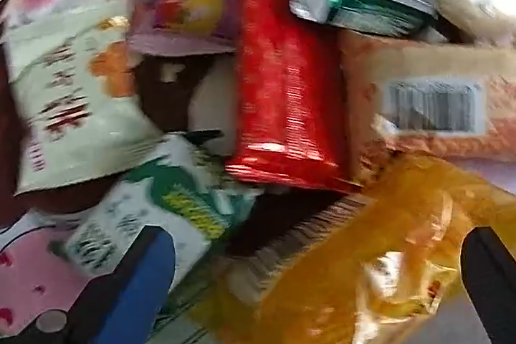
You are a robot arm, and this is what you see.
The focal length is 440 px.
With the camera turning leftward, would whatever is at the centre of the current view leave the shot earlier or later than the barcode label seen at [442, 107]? later
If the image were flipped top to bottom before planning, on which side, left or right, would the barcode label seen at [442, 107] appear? right
